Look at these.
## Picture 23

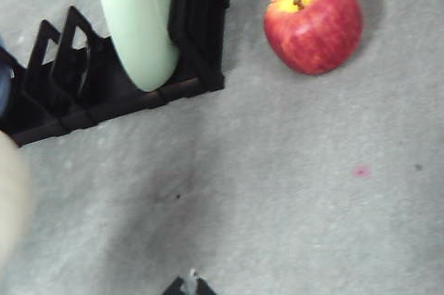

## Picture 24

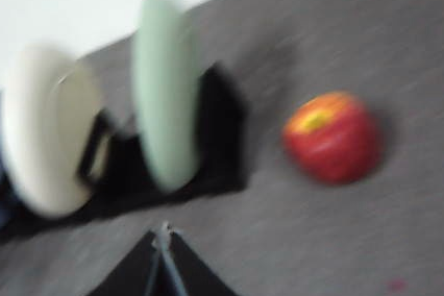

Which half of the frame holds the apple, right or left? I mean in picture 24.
Right
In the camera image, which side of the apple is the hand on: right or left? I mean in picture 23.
Left
